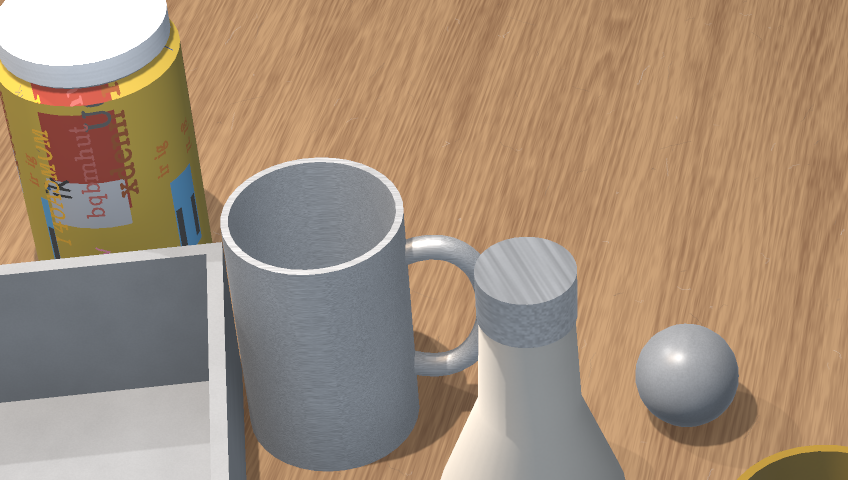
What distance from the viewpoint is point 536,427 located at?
62.4 centimetres

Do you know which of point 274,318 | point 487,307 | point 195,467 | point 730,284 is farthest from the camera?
point 730,284

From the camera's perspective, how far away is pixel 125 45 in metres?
0.84

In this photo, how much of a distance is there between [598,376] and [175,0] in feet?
1.23

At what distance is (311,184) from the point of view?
0.85m

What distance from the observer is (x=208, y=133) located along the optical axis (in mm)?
1047

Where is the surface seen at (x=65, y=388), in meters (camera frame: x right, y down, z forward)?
(-0.155, 0.064, 0.901)

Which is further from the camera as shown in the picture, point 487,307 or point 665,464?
point 665,464

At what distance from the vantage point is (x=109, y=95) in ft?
2.78

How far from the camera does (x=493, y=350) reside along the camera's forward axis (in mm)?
611

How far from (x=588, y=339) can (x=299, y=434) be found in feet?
0.47

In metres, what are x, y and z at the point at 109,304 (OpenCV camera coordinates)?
(-0.132, 0.027, 0.872)

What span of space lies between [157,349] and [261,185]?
96mm

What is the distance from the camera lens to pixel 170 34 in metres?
0.87

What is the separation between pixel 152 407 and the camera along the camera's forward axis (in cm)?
89.5

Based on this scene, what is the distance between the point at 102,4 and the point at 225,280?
4.95 inches

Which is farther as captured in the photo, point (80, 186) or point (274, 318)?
point (80, 186)
